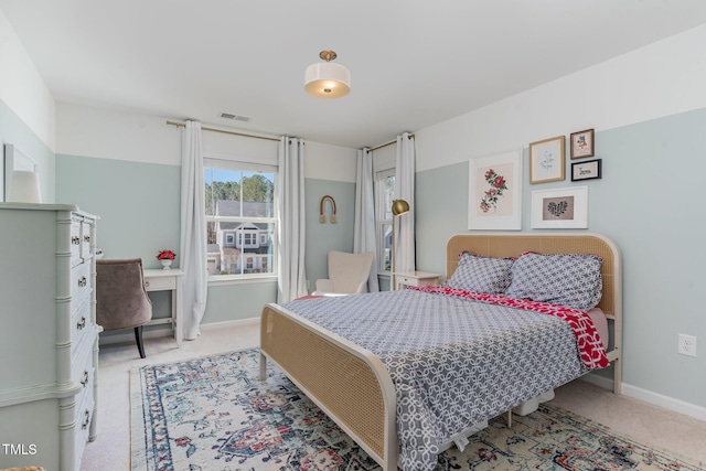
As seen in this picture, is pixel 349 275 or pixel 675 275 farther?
pixel 349 275

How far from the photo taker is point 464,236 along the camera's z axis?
3.73 m

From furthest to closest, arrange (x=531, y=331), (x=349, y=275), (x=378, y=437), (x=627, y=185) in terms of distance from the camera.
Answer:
(x=349, y=275) > (x=627, y=185) > (x=531, y=331) > (x=378, y=437)

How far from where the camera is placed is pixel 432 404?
59.5 inches

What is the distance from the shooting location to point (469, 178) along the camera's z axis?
12.3 feet

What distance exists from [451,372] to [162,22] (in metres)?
2.57

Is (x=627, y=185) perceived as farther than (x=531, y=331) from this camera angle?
Yes

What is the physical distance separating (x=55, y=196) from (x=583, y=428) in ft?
15.4

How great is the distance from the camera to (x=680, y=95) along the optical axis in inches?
92.2

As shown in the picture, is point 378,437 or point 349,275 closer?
point 378,437

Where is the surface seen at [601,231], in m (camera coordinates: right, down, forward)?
(1.88, -0.03, 2.72)

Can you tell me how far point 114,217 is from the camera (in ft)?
12.3

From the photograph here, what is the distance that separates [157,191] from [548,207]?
395 cm

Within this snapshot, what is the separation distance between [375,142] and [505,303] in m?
3.06

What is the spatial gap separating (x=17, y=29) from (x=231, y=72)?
1296mm

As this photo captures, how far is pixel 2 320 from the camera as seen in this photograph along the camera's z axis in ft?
3.96

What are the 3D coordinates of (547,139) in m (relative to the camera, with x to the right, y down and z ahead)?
(1.64, -0.81, 3.04)

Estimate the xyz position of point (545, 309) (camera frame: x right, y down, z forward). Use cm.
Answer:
(128, 49, 239)

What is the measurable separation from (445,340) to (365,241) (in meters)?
3.33

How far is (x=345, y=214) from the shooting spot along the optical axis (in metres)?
5.26

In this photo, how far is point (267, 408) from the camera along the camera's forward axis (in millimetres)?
2348

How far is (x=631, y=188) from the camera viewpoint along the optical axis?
2.56 m

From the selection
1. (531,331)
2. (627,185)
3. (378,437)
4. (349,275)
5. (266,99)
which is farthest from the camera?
(349,275)
